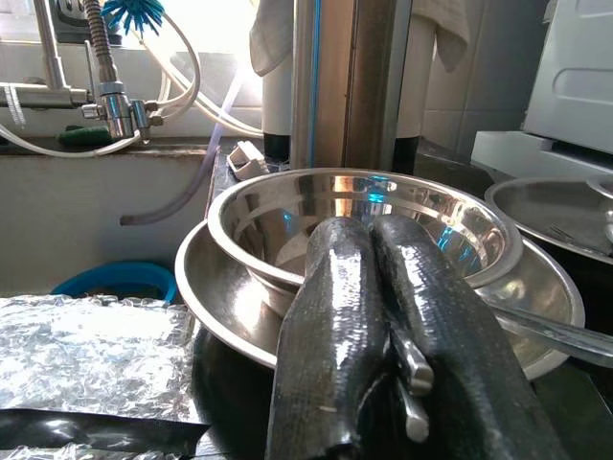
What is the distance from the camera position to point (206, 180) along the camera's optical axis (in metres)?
0.548

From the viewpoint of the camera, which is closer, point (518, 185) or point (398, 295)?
point (398, 295)

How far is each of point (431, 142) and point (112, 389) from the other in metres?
0.552

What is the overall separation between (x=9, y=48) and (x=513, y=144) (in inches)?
26.51

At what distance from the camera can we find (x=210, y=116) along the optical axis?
0.499 m

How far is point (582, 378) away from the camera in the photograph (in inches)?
6.59

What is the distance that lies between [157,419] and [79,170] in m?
0.492

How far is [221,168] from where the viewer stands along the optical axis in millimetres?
435

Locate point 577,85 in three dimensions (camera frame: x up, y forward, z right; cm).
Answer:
(14.8, 41.5, 29.2)

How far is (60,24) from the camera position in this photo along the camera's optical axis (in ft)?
1.644

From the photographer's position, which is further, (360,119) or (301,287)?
(360,119)

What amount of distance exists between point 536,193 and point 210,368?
28.9cm

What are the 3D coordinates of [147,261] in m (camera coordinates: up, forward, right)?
(-0.059, 0.587, -0.247)

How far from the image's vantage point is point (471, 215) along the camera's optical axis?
19.8 cm

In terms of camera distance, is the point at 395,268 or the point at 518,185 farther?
the point at 518,185

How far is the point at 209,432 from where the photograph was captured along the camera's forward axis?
0.130 meters

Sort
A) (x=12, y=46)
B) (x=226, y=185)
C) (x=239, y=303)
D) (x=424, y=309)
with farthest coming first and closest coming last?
(x=12, y=46), (x=226, y=185), (x=239, y=303), (x=424, y=309)

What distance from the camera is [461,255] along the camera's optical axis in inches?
7.47

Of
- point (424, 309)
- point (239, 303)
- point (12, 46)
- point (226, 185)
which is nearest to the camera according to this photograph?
point (424, 309)

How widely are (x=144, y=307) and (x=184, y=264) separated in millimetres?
25

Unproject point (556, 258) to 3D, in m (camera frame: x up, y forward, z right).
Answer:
(-0.020, 0.207, 0.135)

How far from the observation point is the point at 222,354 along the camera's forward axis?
6.33 inches

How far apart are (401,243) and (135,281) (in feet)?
1.868
